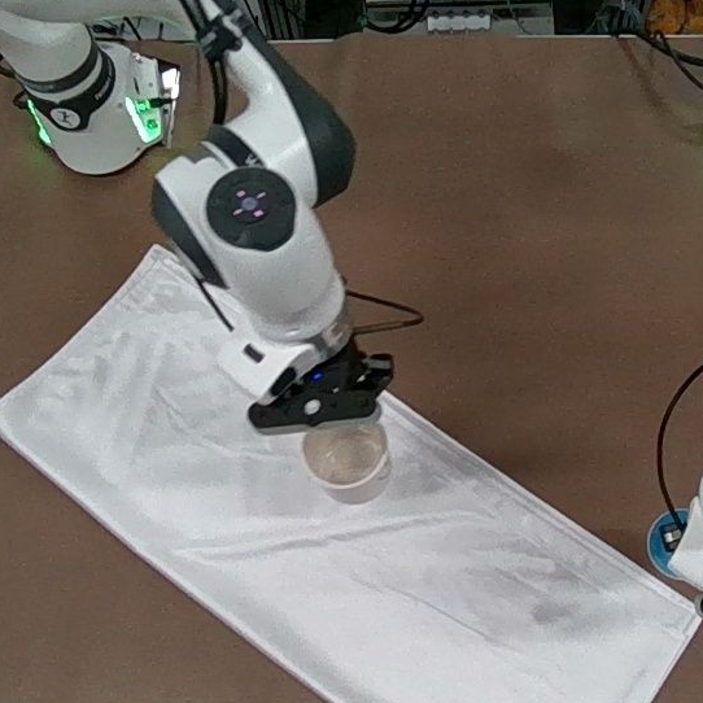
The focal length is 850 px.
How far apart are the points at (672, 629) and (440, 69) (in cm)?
89.4
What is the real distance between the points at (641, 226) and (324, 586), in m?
0.672
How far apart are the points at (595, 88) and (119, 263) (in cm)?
75.8
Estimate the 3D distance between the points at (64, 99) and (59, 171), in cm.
16.0
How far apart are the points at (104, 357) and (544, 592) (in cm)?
67.1
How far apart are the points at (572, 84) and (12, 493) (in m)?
0.994
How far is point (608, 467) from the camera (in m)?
1.102
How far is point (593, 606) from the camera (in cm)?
103.7
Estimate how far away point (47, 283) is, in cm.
121.3
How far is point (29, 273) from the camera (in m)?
1.226
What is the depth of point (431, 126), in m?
1.282
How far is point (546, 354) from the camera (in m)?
1.157
